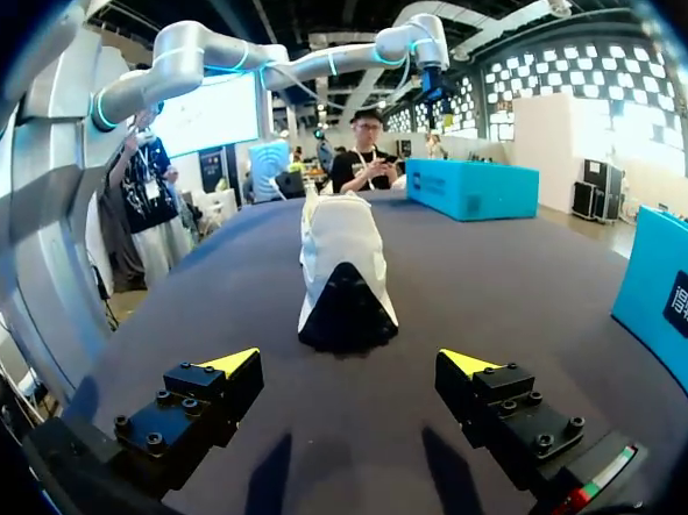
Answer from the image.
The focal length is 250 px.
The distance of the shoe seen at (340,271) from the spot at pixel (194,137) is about 81 in.
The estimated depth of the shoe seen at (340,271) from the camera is 7 in.
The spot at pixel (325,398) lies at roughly 6 in from the camera.
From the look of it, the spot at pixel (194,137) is 60 in from the camera.
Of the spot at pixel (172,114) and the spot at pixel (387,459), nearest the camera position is the spot at pixel (387,459).
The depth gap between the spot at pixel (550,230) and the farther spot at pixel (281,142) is 100 in.
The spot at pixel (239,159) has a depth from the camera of 159 in.
